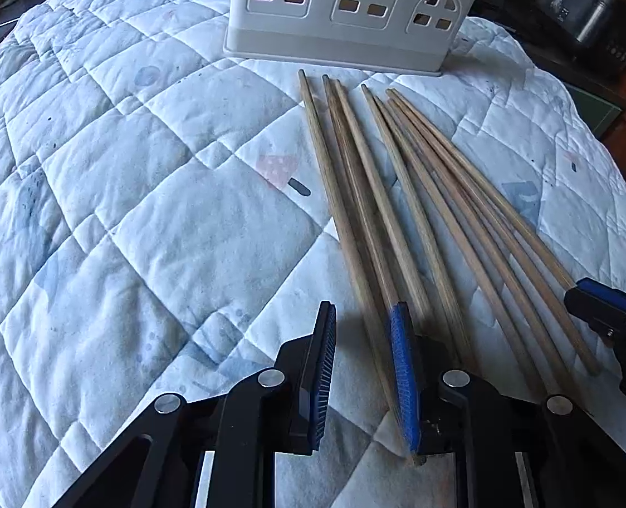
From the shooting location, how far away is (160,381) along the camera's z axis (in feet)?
0.373

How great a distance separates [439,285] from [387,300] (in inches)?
1.10

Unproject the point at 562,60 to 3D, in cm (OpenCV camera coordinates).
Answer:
(54.4, -42.8, 52.2)

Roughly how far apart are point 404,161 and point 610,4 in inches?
32.89

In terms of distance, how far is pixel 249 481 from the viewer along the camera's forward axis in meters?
0.050

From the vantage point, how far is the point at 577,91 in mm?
554

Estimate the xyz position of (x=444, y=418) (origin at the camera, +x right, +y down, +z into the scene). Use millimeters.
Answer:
(28, 38, 67)

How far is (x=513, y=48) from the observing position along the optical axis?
0.364m

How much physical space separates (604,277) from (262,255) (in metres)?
0.229

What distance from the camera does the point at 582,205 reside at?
21.2cm

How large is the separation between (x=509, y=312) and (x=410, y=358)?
98mm

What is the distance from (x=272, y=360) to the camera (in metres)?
0.126

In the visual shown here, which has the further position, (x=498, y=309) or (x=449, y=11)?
(x=449, y=11)

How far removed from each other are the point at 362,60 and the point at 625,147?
3.166 ft

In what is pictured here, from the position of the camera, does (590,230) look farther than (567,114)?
No

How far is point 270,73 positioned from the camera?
0.714 ft

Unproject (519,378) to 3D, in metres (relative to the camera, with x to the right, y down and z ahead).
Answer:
(0.096, 0.062, 0.135)

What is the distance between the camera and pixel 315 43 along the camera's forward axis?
221 millimetres

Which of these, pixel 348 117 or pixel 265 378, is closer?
pixel 265 378

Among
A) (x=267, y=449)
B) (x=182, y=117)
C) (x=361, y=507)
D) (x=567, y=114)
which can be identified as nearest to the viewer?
(x=267, y=449)

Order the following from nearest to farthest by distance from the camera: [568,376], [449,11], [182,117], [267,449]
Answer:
[267,449]
[568,376]
[182,117]
[449,11]

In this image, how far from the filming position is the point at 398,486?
10.6 centimetres

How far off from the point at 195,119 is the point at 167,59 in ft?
0.264
